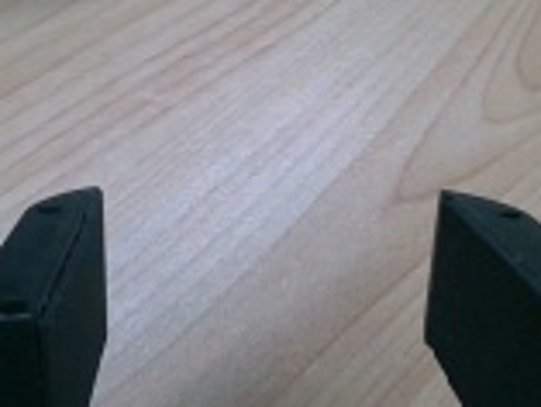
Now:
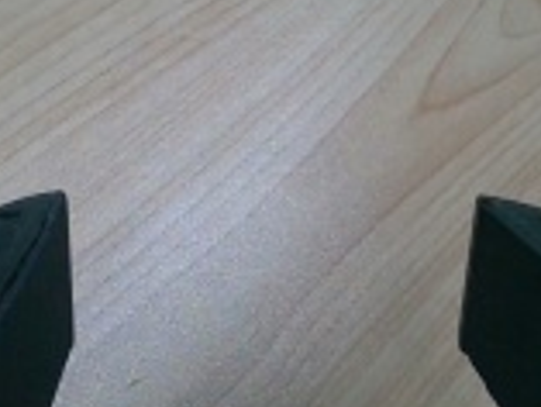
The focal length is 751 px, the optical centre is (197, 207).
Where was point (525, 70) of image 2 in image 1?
[506, 160]
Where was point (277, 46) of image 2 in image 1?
[245, 117]
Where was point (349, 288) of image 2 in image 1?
[309, 406]
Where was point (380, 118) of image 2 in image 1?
[352, 208]
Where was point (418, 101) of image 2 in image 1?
[393, 190]
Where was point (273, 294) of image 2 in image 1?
out of view
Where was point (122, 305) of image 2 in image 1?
out of view
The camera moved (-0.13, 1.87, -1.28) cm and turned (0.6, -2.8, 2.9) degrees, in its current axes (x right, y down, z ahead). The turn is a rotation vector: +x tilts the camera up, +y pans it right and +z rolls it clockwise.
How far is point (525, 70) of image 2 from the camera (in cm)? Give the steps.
In image 1: (506, 160)
Lens distortion: small
Without the rotation = (506, 160) rotated by (-0.6, 2.8, -2.9) degrees = (547, 150)
Shift in y = 150 - 70 = 80 px
Pixels from centre = 150 - 207 = -57 px
Depth = (focal length × move down - pixels from centre × move ahead) / shift = (751 × 1.87 - (-57) × (-1.28)) / 80 = (1404.37 - 72.96) / 80 = 1331.41 / 80 = 16.6 cm
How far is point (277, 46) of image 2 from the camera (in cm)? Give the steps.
In image 1: (245, 117)
Lens distortion: small
Without the rotation = (245, 117) rotated by (-0.6, 2.8, -2.9) degrees = (277, 121)
Shift in y = 121 - 46 = 75 px
Pixels from centre = 121 - 207 = -86 px
Depth = (focal length × move down - pixels from centre × move ahead) / shift = (751 × 1.87 - (-86) × (-1.28)) / 75 = (1404.37 - 110.08) / 75 = 1294.29 / 75 = 17.3 cm
